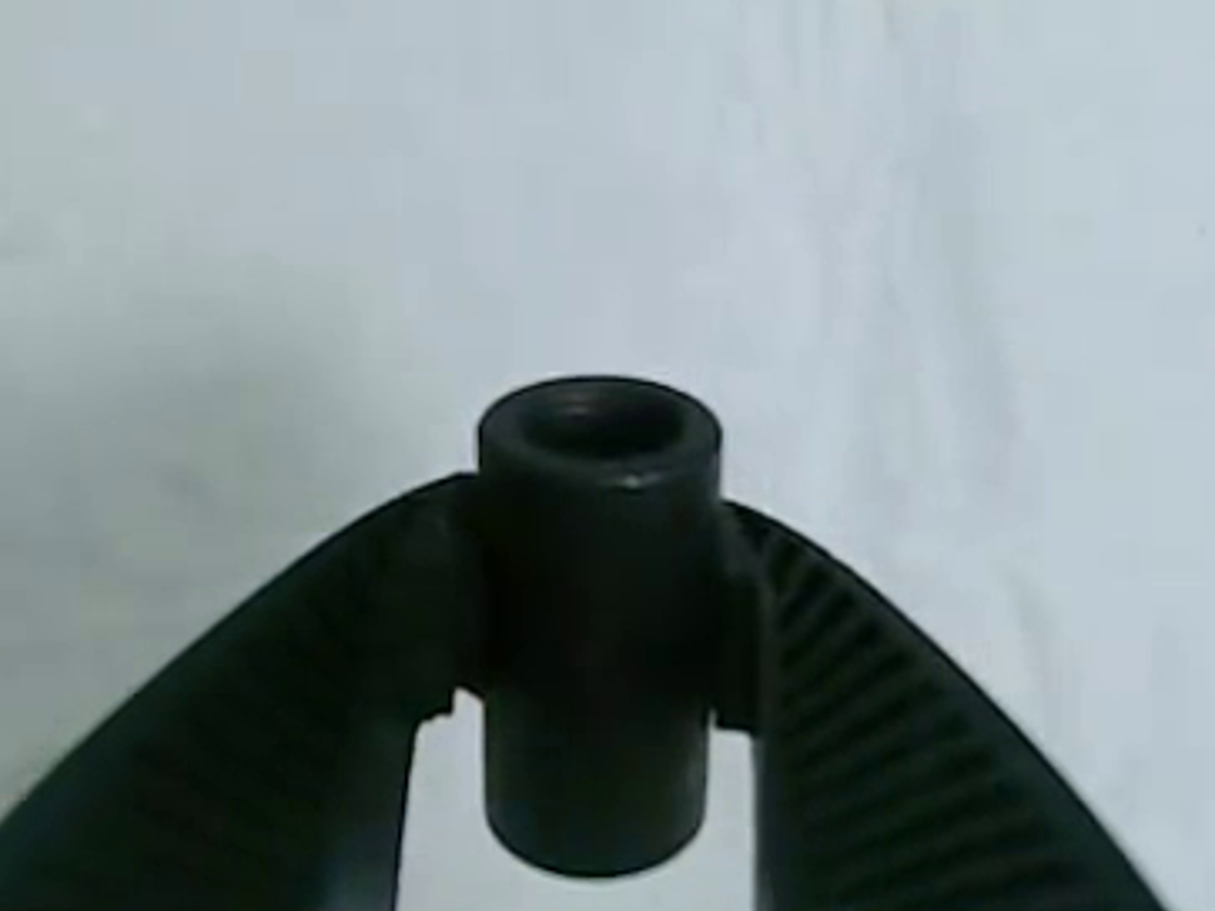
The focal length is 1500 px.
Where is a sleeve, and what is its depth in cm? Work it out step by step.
Location: (604, 668)
Opposite edges: (607, 376), (607, 875)
Size in the image = 875 - 376 = 499 px
True size ≈ 4.4 cm
Depth = focal length · true size / size in the image = 1500 · 4.4 / 499 = 13.2 cm
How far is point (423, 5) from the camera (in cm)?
21.2
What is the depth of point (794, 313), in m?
0.20
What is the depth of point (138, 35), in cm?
21.0
